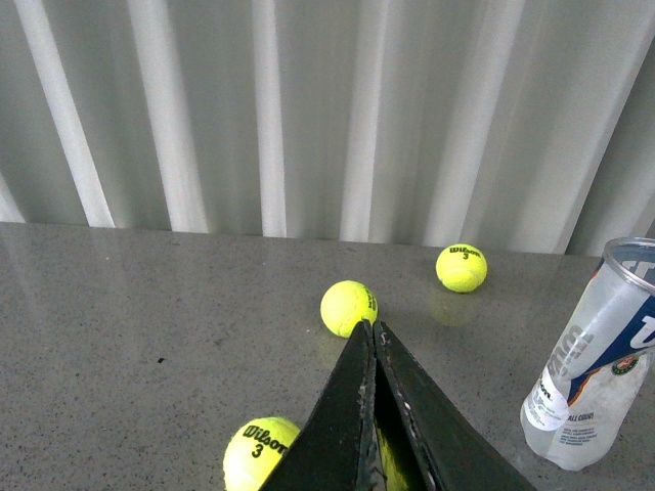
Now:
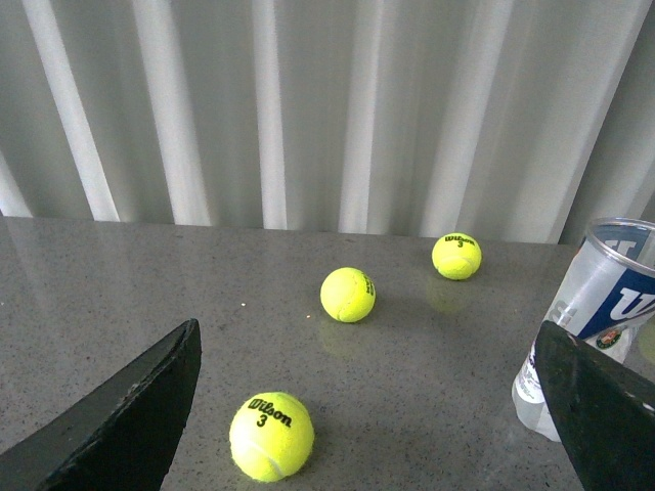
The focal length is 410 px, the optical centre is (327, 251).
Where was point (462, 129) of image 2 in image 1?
[468, 136]
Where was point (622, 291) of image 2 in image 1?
[644, 319]
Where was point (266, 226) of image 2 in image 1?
[265, 233]
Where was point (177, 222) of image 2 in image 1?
[174, 229]
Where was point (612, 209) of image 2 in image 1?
[621, 219]
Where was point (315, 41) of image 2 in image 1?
[317, 44]
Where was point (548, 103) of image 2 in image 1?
[557, 110]
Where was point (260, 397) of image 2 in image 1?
[256, 423]
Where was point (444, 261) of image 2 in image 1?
[449, 273]
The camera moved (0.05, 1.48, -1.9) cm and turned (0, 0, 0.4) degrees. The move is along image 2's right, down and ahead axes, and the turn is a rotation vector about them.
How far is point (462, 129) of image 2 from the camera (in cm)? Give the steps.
Match in image 1: (468, 136)
Lens distortion: small
With the camera's turn undone = (468, 136) rotated by (0, 0, -0.4) degrees = (467, 135)
Parallax in y = 135 − 129 = 6 px, too small to triangulate
Estimated depth ≈ 61.1 cm
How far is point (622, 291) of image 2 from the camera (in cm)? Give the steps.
Match in image 1: (644, 319)
Lens distortion: small
With the camera's turn undone = (644, 319) rotated by (0, 0, -0.4) degrees = (644, 317)
Parallax in y = 317 − 291 = 26 px
Pixels from centre = 317 − 251 = 66 px
Depth = (focal length × move down − pixels from centre × move ahead) / parallax = (410 × 1.48 − 66 × (-1.9)) / 26 = (606.8 − (-125.4)) / 26 = 732.2 / 26 = 28.2 cm
